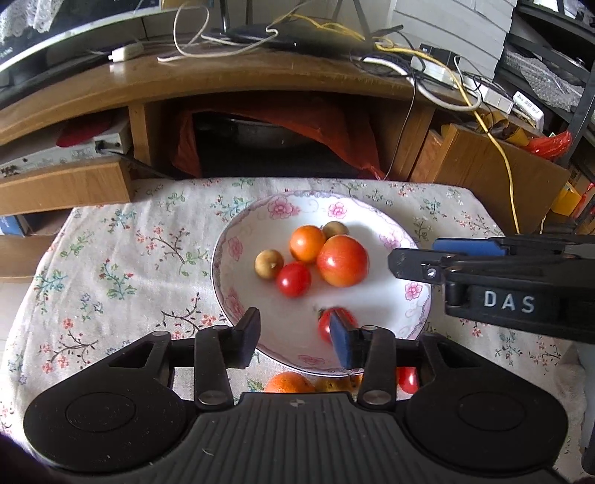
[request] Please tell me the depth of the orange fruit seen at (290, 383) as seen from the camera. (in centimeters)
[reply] 16.2 cm
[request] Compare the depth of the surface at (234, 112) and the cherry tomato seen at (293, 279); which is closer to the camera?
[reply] the cherry tomato seen at (293, 279)
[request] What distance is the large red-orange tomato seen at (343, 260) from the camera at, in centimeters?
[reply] 21.7 cm
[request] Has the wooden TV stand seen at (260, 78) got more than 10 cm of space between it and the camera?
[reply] yes
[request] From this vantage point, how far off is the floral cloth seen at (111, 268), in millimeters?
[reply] 222 mm
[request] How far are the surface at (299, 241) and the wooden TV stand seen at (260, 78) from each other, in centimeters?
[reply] 17.7 cm
